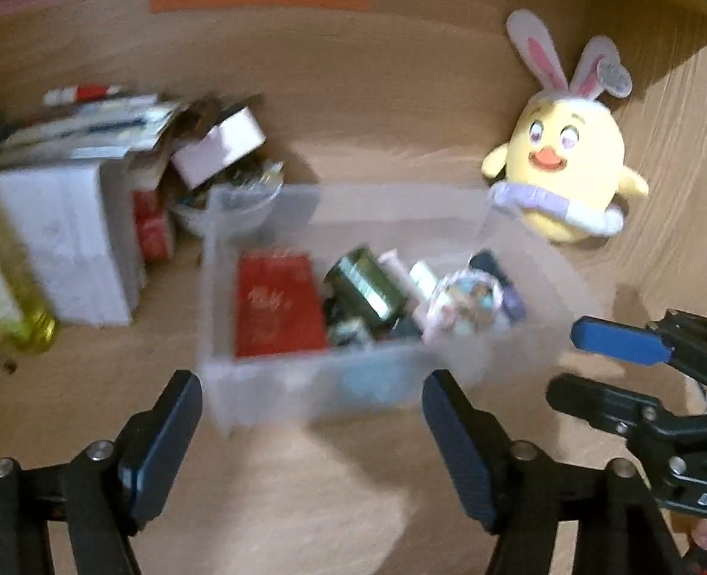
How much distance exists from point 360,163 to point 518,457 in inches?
15.22

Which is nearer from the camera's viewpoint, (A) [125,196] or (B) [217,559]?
(B) [217,559]

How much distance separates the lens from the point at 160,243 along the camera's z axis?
0.279 metres

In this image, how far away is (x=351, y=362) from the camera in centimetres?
17.3

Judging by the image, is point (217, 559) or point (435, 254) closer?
point (217, 559)

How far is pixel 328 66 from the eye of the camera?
0.324m

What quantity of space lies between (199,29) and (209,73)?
0.046 m

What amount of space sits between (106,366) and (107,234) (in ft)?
0.320

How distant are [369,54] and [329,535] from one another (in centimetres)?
40.5

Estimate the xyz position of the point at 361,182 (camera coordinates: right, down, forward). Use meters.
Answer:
(0.011, -0.124, 0.430)

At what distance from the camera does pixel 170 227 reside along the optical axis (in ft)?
0.957

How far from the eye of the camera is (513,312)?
0.294 metres

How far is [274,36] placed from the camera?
11.24 inches

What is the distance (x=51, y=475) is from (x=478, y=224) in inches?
14.55

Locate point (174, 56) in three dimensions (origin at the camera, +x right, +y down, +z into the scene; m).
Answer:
(-0.158, -0.213, 0.264)

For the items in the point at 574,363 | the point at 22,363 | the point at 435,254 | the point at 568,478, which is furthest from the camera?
the point at 435,254

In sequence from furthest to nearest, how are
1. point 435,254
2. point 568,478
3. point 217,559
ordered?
1. point 435,254
2. point 217,559
3. point 568,478

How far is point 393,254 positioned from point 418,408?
0.151 meters

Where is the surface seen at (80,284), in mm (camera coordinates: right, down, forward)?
(-193, -1, 214)

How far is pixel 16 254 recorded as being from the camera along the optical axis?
0.180 metres

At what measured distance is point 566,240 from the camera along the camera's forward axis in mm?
391

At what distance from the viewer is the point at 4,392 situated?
178 millimetres

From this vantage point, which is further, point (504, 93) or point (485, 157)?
point (485, 157)
